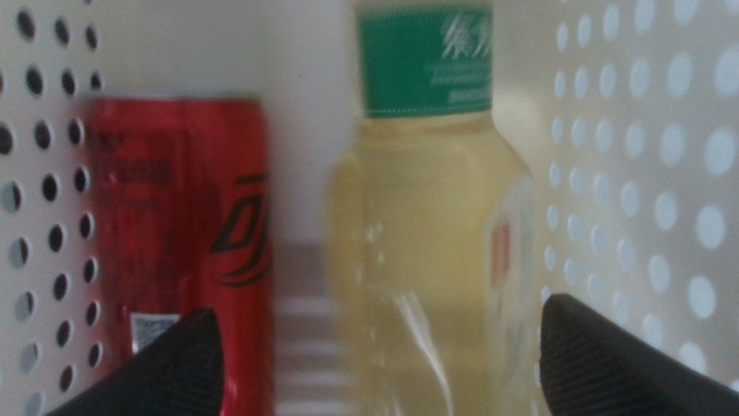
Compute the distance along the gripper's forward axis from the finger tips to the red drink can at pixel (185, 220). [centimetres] Around 6.9 centimetres to go.
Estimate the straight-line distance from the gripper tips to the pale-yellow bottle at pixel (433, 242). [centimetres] 8.9 centimetres from the fingertips.
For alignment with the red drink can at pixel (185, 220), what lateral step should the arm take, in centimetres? Roughly 6.8 centimetres left.
